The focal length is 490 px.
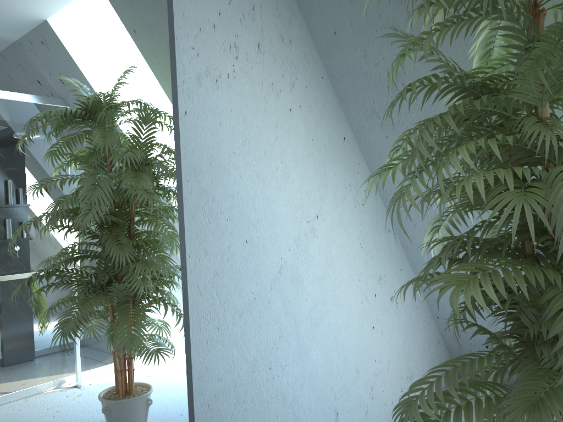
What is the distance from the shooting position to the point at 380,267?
261cm

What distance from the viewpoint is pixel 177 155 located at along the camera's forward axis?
166 cm

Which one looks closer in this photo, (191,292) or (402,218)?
(191,292)

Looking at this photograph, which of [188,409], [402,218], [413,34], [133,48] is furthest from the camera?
[402,218]

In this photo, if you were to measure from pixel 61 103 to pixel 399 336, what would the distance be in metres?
2.12

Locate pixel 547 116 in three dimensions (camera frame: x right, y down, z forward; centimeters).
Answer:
(62, -22, 113)

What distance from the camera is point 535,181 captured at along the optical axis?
1.11 meters

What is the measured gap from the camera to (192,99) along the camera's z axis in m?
1.70

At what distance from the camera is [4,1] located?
49.8 inches

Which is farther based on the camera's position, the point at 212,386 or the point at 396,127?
the point at 396,127

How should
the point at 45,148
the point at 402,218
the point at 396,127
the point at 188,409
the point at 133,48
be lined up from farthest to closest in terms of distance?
the point at 402,218 > the point at 396,127 > the point at 188,409 > the point at 133,48 > the point at 45,148

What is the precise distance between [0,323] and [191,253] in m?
0.61

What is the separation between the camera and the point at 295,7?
2150 millimetres

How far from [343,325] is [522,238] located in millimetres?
1280

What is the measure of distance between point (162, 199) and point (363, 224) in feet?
3.98

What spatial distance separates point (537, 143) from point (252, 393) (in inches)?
52.6

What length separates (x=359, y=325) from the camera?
7.98 ft

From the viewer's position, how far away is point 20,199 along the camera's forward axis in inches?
50.2

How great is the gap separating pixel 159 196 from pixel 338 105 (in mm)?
1134

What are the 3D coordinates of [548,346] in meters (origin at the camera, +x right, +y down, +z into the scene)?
(0.57, 0.29, 1.04)

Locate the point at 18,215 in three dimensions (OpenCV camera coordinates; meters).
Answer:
(-0.68, 0.01, 1.27)

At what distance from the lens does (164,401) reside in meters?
1.58

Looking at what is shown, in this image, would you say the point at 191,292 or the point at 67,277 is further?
the point at 191,292
